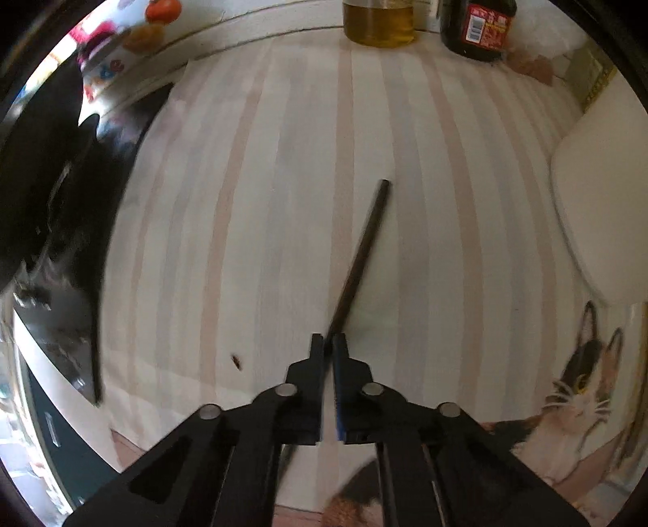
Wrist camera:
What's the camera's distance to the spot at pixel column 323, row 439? 4.7 in.
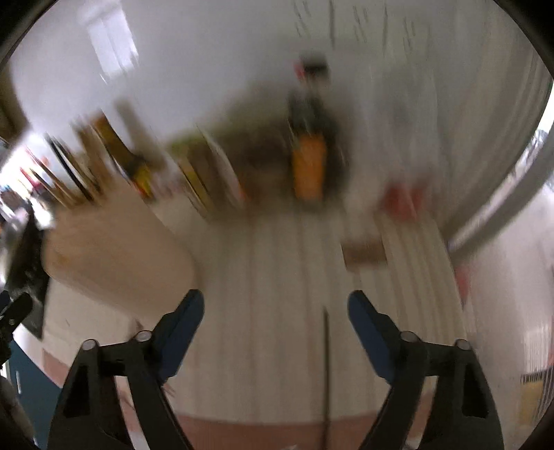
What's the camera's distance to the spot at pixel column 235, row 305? 11.7 in.
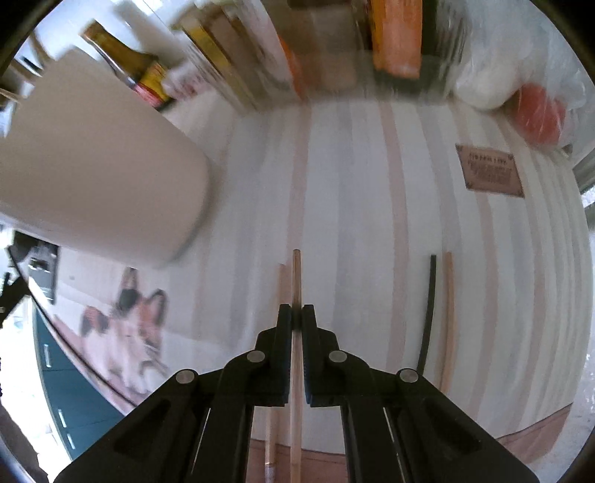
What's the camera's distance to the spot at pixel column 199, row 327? 7.4 in.
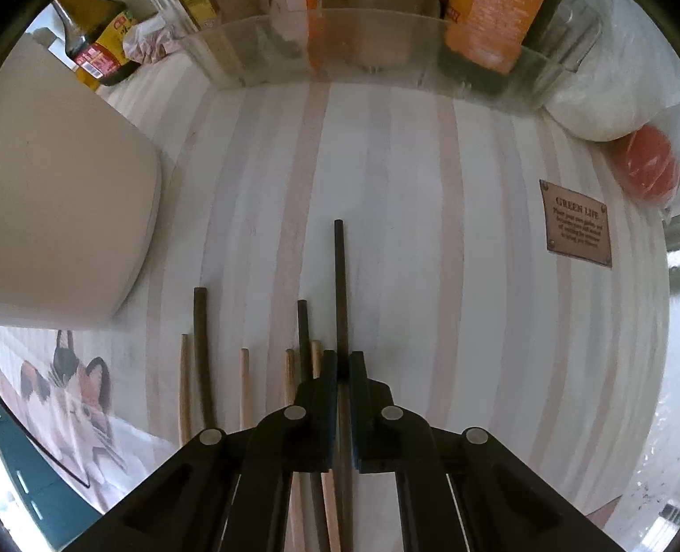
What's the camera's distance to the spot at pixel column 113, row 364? 5.2 in.
